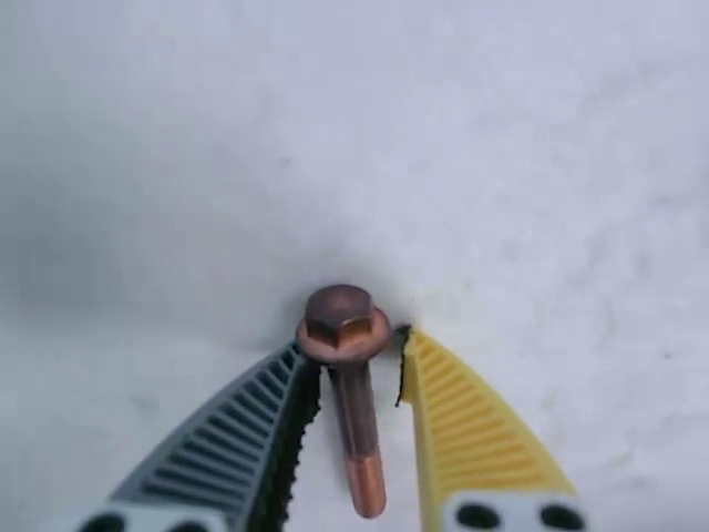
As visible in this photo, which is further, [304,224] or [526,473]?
[304,224]

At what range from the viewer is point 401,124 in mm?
106

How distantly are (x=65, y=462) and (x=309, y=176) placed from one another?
11.2 centimetres

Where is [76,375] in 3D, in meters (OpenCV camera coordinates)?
(-0.074, 0.028, 0.133)

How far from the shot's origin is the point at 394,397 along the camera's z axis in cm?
13.5

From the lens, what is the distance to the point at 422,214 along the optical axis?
114 mm

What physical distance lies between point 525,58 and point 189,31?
0.219ft

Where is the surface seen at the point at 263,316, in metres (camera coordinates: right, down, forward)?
(-0.023, 0.012, 0.125)

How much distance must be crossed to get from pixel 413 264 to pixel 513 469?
0.050 m

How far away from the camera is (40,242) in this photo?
0.118 m

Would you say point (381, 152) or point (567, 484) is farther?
point (381, 152)

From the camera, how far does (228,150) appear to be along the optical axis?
108 millimetres

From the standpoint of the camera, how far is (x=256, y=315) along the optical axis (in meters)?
0.125

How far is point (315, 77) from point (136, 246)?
0.187 ft

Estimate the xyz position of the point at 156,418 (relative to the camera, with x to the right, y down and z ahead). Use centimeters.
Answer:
(-5.5, 4.1, 13.9)

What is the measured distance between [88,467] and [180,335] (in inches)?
2.20

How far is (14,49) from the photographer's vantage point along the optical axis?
0.329 ft

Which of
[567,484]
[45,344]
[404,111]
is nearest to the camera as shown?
[567,484]

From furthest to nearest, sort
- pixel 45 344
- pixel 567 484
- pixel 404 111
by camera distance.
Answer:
pixel 45 344 > pixel 404 111 > pixel 567 484

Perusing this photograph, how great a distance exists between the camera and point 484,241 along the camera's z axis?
0.383 ft

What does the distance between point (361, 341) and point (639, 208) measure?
0.069m

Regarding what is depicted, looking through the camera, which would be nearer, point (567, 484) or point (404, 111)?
point (567, 484)

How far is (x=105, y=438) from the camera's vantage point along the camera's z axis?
14.2 centimetres
